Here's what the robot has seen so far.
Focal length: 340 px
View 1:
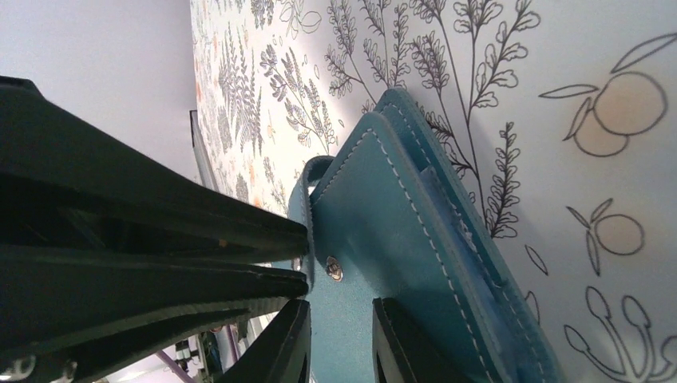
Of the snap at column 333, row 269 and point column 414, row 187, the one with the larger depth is the snap at column 333, row 269.
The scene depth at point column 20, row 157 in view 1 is seven centimetres.
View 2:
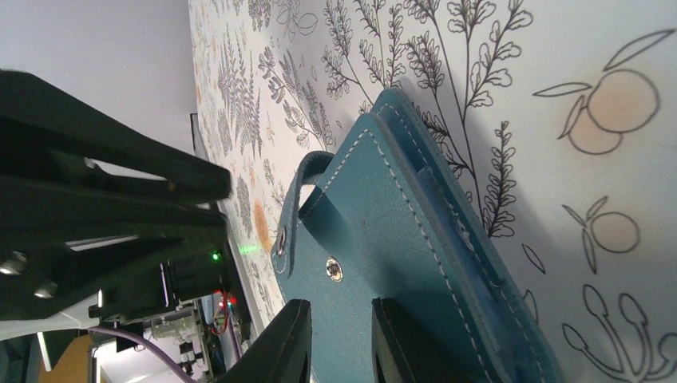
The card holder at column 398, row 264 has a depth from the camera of eight centimetres.
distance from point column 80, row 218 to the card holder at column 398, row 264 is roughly nine centimetres
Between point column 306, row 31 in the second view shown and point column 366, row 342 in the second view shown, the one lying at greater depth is point column 306, row 31 in the second view shown.
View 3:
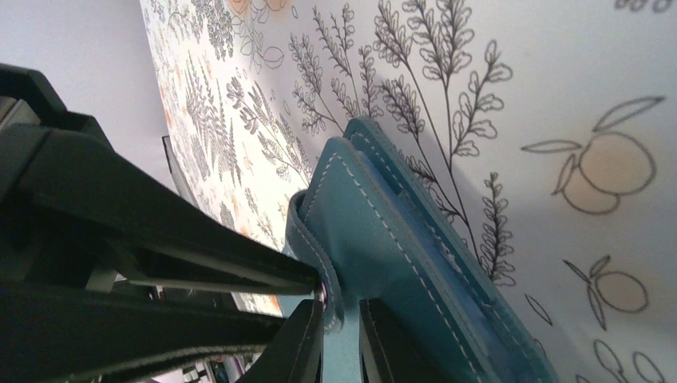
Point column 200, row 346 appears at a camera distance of eight centimetres.
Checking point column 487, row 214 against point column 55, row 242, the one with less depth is point column 487, row 214.
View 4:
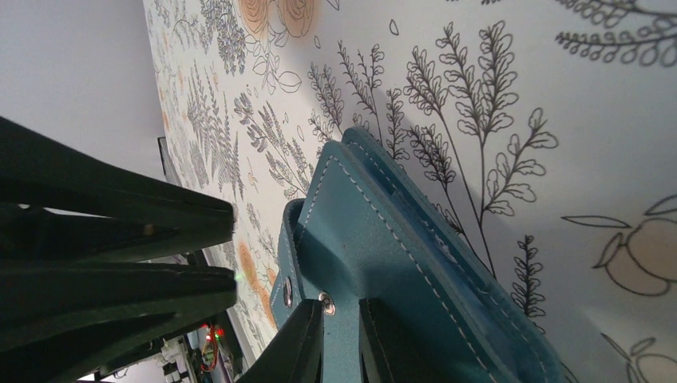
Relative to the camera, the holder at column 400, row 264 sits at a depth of eight centimetres.
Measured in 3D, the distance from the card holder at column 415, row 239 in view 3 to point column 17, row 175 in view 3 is nine centimetres.
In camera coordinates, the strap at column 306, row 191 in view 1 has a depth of eleven centimetres.
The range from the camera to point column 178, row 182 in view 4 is fifty-two centimetres.
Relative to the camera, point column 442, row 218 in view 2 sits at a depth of eight centimetres.
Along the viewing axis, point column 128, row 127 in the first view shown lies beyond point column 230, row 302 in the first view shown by fifty-one centimetres.
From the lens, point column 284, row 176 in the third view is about sixteen centimetres away.
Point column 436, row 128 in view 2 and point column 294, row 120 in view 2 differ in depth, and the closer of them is point column 436, row 128 in view 2.
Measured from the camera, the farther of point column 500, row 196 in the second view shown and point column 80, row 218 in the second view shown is point column 80, row 218 in the second view shown.
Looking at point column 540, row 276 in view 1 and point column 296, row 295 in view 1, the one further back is point column 296, row 295 in view 1.
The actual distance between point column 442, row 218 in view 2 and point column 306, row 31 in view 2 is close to eleven centimetres.
